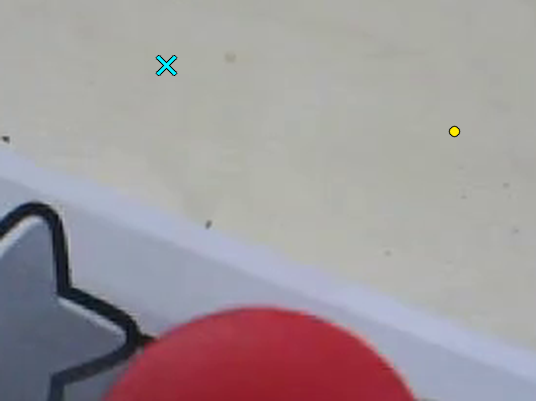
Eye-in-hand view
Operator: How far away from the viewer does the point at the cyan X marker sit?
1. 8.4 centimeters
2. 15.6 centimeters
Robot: 2.
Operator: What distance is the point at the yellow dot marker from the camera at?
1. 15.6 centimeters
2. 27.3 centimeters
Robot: 1.
